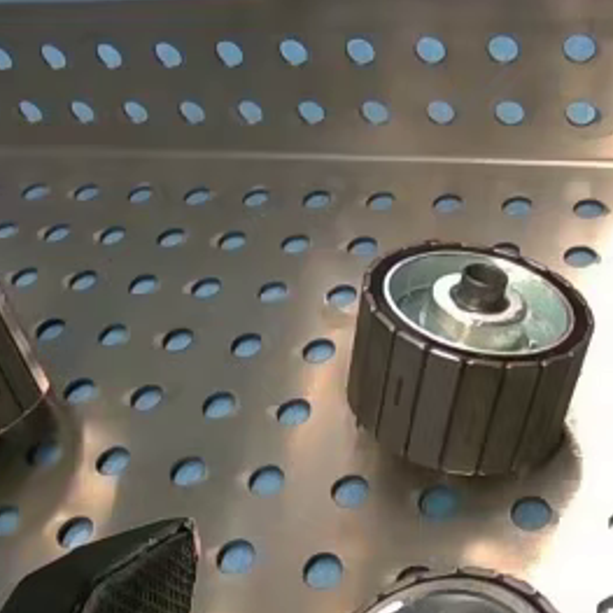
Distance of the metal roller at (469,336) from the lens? 14.1 centimetres
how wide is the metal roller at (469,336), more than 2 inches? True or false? false
